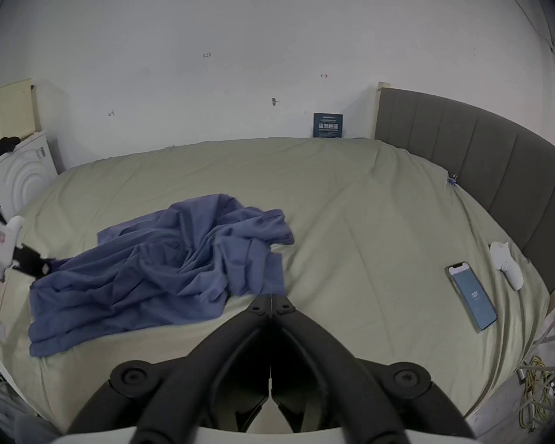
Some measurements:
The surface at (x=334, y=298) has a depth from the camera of 0.254 m.
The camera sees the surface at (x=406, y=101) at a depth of 0.637 m.
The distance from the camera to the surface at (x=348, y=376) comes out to 0.048 m.
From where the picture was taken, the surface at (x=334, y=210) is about 0.402 m away.
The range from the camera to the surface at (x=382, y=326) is 0.219 m.
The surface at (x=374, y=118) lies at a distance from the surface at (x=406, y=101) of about 0.339 m.
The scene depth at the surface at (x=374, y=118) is 0.966 m.
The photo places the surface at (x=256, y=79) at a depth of 0.840 m.
